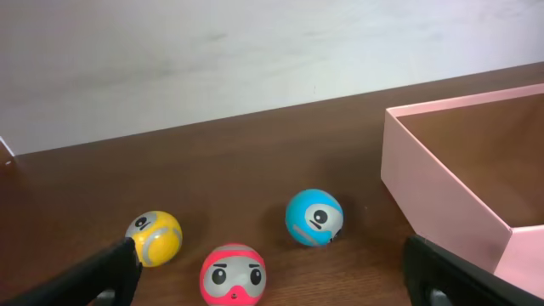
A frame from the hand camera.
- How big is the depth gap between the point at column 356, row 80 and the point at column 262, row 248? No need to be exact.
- 29cm.
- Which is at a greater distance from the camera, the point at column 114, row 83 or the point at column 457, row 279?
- The point at column 114, row 83.
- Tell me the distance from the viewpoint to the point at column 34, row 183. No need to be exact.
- 50cm.
